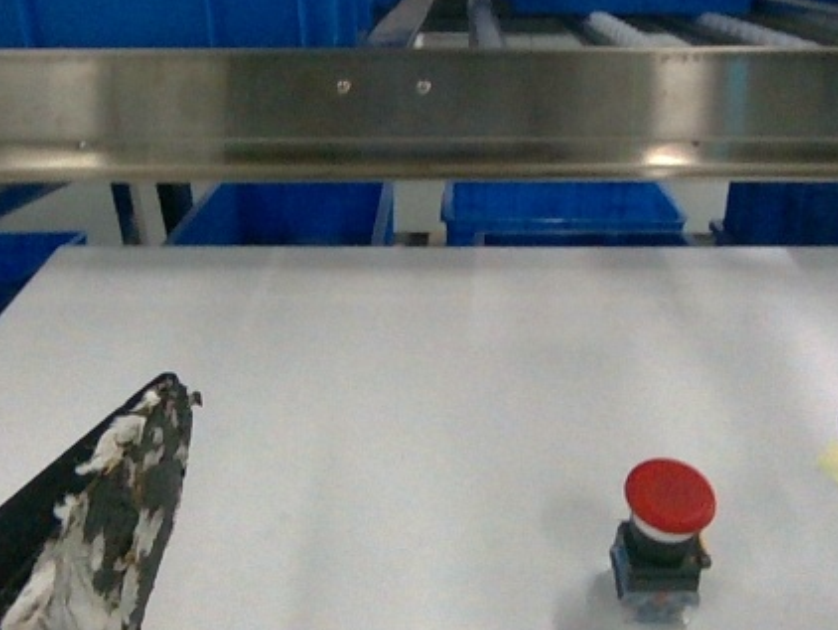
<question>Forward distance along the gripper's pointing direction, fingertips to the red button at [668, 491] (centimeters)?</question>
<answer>Close to 15.6 cm.</answer>
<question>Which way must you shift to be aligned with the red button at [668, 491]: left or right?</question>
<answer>Pretty sure it's right.</answer>
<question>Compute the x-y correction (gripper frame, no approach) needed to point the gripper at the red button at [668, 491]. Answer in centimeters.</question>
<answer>Go 8.3 cm right and 20.5 cm down.</answer>
